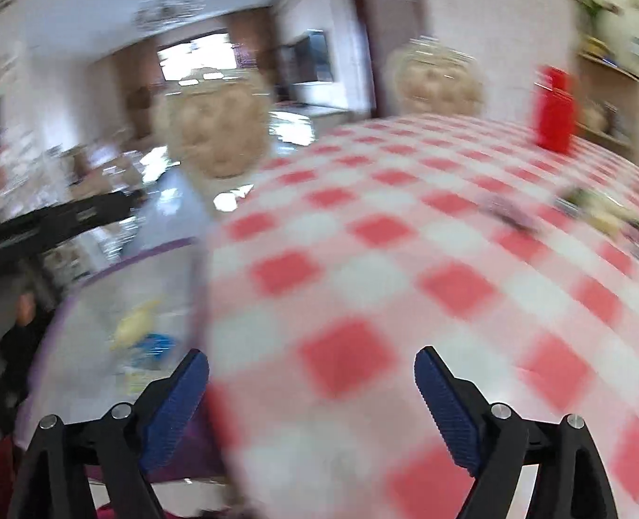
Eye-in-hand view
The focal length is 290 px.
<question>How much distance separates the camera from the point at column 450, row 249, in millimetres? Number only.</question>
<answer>273</answer>
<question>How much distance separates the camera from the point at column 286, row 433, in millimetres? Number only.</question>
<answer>152</answer>
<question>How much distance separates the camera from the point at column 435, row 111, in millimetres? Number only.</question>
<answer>1201</answer>
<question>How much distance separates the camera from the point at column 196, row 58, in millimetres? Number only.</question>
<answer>3884</answer>
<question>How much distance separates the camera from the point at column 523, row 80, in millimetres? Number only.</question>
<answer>983</answer>
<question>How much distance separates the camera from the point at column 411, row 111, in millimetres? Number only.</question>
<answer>1220</answer>
